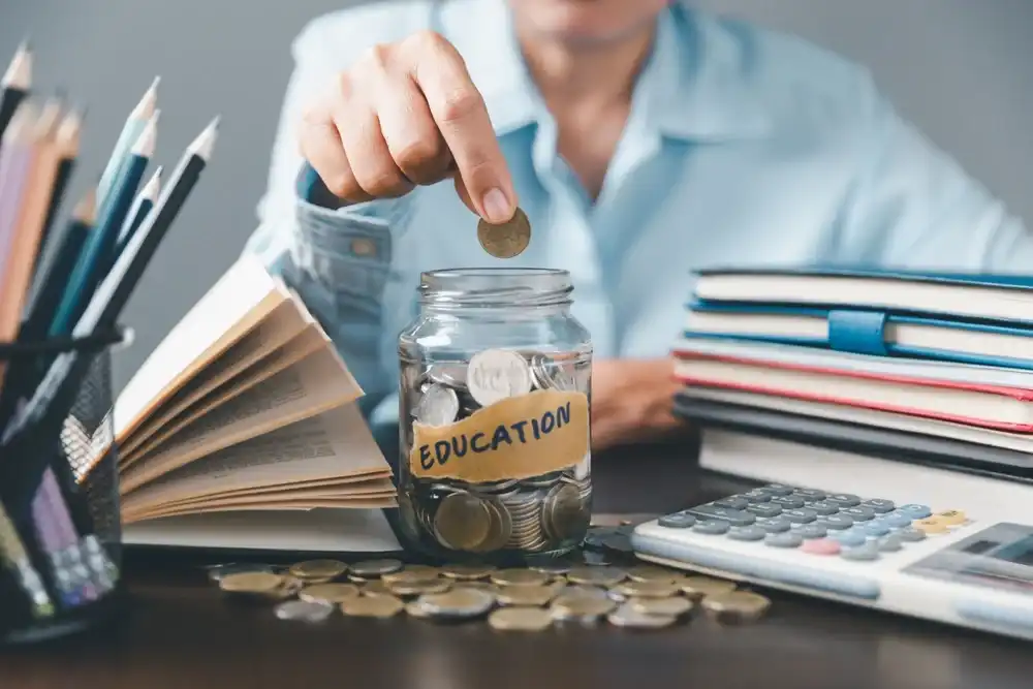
the glass jar at 495,416 aperture needed = 3.4 inches.
the glass jar at 495,416 actual length = 5.2 inches.
point-to-point distance the pencil at 103,236–the glass jar at 495,416 = 7.3 inches.
